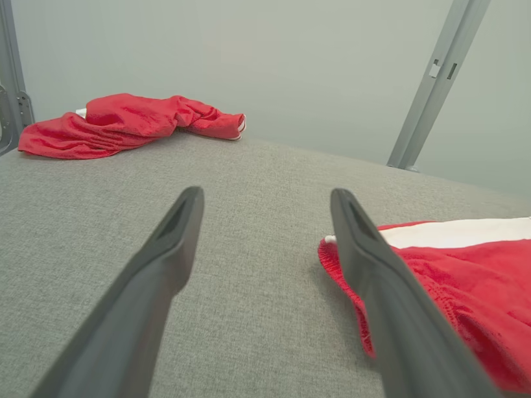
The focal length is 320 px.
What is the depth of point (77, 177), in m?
0.332
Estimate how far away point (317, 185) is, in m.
0.384
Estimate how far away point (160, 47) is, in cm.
72.7
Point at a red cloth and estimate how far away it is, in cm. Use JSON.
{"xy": [129, 120], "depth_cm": 37.5}
